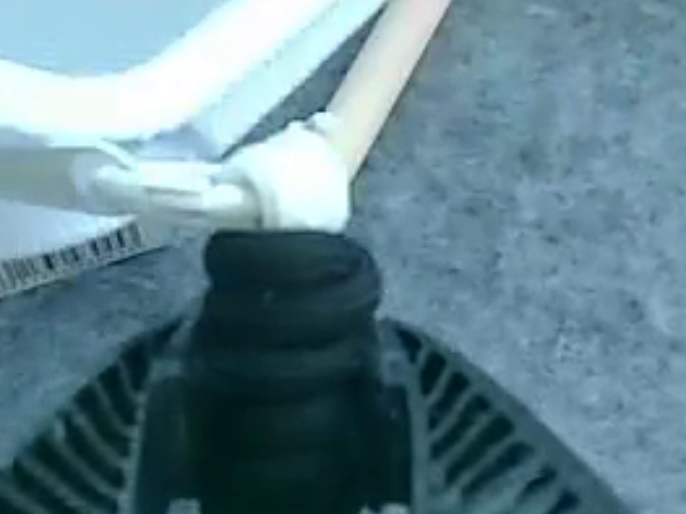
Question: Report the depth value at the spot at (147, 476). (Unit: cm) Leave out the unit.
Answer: 10.6

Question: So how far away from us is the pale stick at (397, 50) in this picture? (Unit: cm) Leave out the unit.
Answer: 25.0

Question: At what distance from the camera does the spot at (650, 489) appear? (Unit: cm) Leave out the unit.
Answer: 21.2

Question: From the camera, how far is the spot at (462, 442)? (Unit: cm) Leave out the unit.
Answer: 10.7

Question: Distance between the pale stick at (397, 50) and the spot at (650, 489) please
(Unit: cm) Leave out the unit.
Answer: 10.2

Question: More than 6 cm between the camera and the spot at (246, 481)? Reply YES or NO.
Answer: YES

